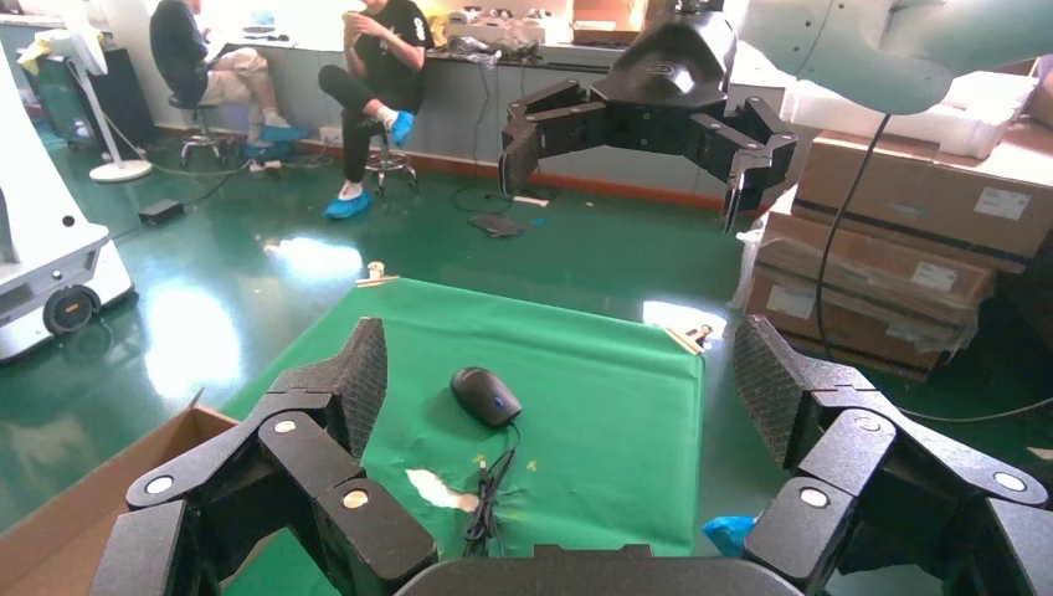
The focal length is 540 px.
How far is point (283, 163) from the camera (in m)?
3.53
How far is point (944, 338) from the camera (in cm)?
175.2
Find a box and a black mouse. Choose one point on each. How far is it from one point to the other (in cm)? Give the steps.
Box: pixel (52, 546), depth ~ 50.7 cm
Black mouse: pixel (484, 396), depth ~ 67.7 cm
Gap in the image plane ~ 41.2 cm
Depth gap = 67.7 - 50.7 = 17.0 cm
Distance = sqrt(gap in the image plane**2 + depth gap**2) = sqrt(41.2**2 + 17.0**2) = 44.6 cm
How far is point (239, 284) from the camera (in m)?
2.29
